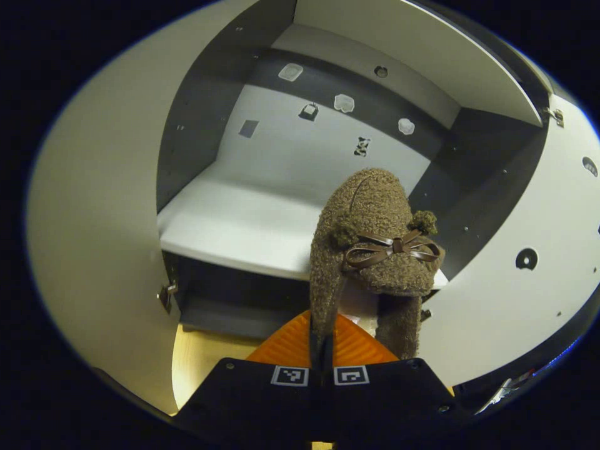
| the surface at (294, 155) camera distance | 40.1 cm |
| deeper object, the surface at (224, 205) vs the surface at (449, 262) | The surface at (449, 262) |
| the surface at (449, 262) / the surface at (463, 197) distance | 15.9 cm |
| the surface at (463, 197) camera range | 31.0 cm |
| more distant: the surface at (227, 299) or the surface at (310, 187) | The surface at (310, 187) |
| the surface at (227, 299) ↔ the surface at (460, 151) distance | 63.9 cm |
